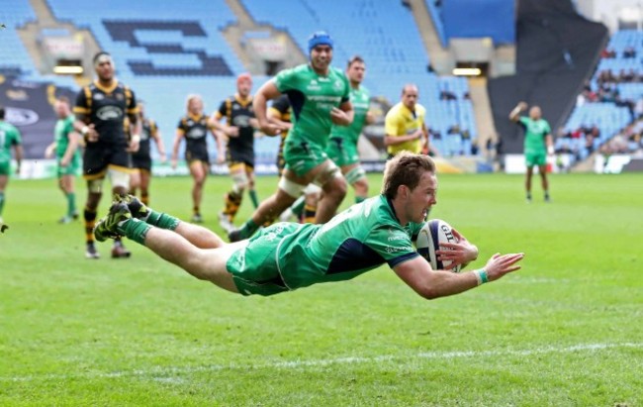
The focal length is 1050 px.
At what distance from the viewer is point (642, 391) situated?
5.56 metres

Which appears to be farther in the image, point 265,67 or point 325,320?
point 265,67

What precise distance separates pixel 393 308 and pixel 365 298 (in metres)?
0.69

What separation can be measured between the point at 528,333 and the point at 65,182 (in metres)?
14.6

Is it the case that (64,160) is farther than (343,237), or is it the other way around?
(64,160)

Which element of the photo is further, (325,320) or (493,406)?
(325,320)

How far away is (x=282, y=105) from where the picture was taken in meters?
15.8

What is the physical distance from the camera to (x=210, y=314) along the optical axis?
8.60 metres

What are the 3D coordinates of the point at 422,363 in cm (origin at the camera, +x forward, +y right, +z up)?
(645, 62, -98)

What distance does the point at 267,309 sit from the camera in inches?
348

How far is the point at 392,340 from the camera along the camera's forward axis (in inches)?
288

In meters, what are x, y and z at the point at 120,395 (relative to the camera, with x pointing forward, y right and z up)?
(5.70, -1.09, -1.04)

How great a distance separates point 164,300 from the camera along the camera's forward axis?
9438 mm

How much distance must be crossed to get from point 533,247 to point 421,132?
3037 millimetres

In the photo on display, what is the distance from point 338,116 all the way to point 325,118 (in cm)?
56

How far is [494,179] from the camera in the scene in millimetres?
40875

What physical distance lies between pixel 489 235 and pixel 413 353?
9.67 metres

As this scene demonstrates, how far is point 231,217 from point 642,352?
10947 millimetres

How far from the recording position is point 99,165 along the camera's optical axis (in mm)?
12641

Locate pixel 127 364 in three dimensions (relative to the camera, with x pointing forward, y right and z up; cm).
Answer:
(654, -121, -100)

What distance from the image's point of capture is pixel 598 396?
5.49 m

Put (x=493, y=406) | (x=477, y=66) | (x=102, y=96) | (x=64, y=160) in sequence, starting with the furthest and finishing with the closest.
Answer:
(x=477, y=66)
(x=64, y=160)
(x=102, y=96)
(x=493, y=406)

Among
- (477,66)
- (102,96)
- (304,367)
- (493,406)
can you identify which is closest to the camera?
(493,406)
